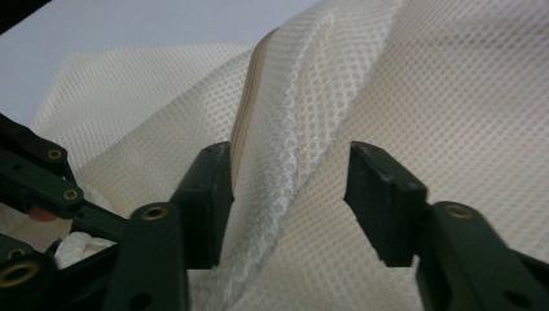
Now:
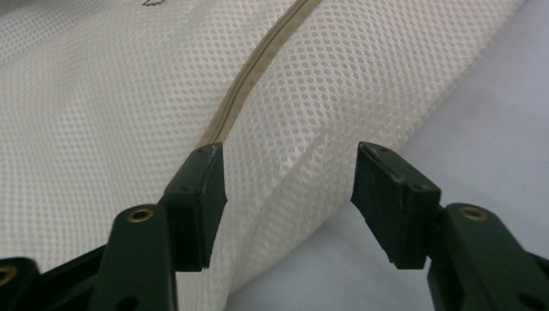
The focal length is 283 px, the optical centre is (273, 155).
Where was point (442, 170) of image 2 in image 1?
hidden
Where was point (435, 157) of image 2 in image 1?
hidden
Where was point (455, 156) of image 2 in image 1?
hidden
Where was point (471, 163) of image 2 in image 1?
hidden
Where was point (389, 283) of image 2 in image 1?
out of view
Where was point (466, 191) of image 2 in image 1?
hidden
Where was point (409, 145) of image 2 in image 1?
hidden
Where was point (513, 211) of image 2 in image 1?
hidden
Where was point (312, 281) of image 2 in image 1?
out of view
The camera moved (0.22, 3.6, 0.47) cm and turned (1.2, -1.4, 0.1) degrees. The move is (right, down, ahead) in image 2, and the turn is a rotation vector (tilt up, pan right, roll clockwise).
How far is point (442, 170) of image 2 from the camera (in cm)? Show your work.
In image 1: hidden, so can't triangulate
Estimated depth ≈ 14.5 cm
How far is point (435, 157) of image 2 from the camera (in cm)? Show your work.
In image 1: hidden, so can't triangulate
Estimated depth ≈ 14.9 cm
